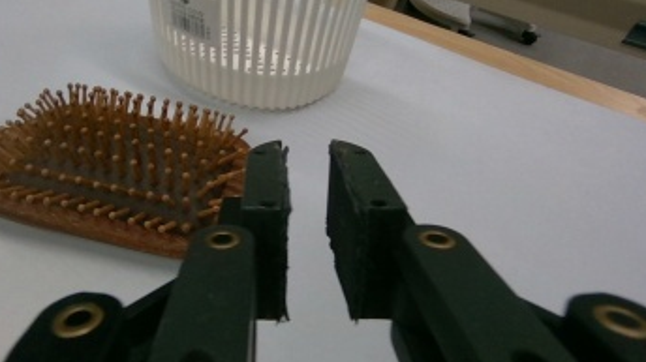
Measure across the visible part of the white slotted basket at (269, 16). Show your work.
True span ~ 13.5 cm
Endpoints: (153, 16), (361, 16)
Span in pixels = 361 - 153 = 208 px
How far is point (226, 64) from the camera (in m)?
0.25
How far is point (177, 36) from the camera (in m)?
0.26
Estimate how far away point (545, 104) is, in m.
0.32
